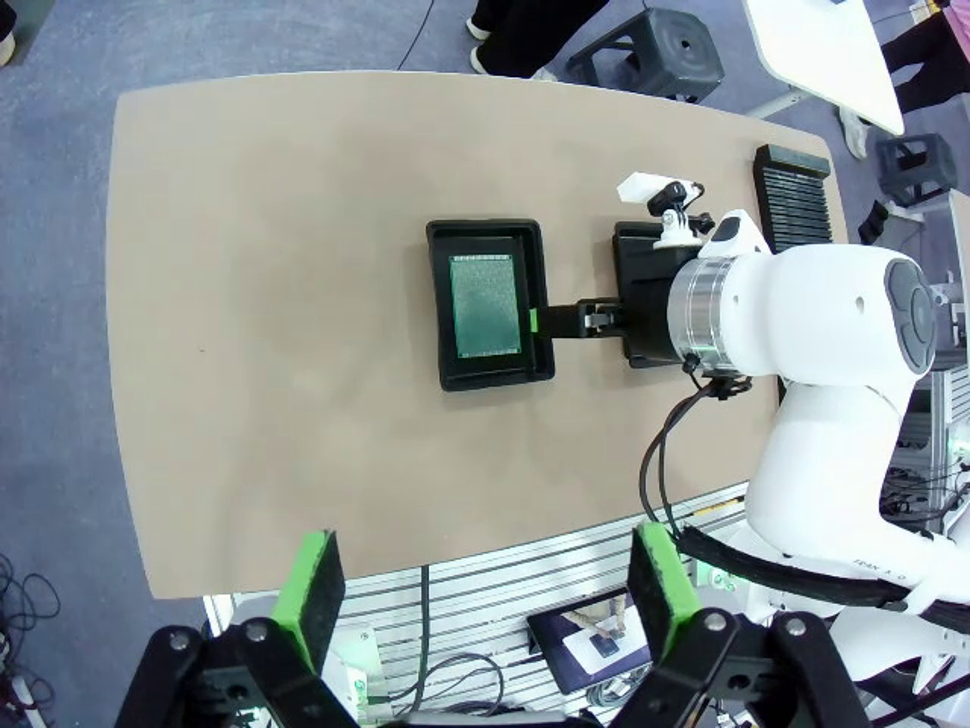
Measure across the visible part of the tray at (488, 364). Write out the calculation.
Physical size: about 12.9 cm
Edges: (436, 306), (547, 297)
Size in pixels = sqrt((547 - 436)^2 + (306 - 297)^2) = 111 px
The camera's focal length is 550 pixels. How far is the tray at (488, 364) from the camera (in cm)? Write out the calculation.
Depth = focal length * physical size / size in pixels = 550 * 12.9 / 111 = 63.9 cm
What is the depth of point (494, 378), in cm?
61.6
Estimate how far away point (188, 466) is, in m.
0.53
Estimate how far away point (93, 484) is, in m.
1.19
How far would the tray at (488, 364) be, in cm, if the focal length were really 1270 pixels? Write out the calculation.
Depth = focal length * physical size / size in pixels = 1270 * 12.9 / 111 = 147.6 cm
